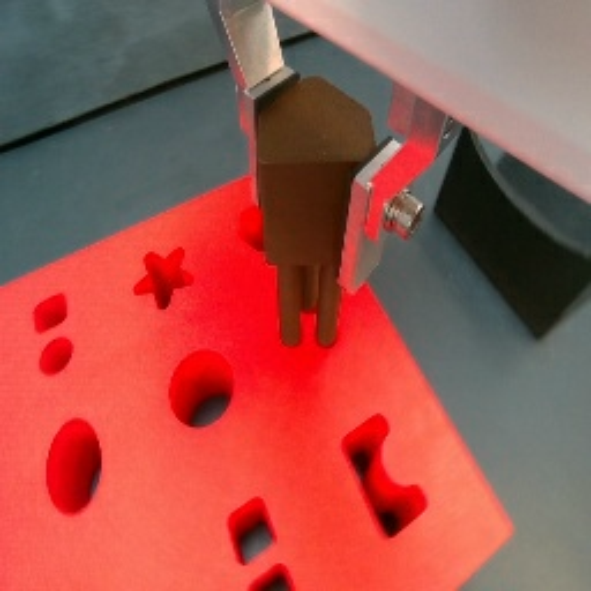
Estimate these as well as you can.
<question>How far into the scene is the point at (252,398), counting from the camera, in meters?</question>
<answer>Estimated at 0.196 meters.</answer>
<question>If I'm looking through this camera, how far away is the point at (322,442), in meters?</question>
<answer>The depth is 0.187 meters.</answer>
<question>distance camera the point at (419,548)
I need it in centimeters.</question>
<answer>I'd say 16.6 centimeters.</answer>
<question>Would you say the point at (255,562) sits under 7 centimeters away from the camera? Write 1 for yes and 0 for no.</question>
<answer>0</answer>
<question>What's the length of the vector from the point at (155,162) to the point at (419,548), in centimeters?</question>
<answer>Somewhere around 32.3 centimeters.</answer>
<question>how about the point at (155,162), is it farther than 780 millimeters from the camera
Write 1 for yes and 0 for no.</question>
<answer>0</answer>
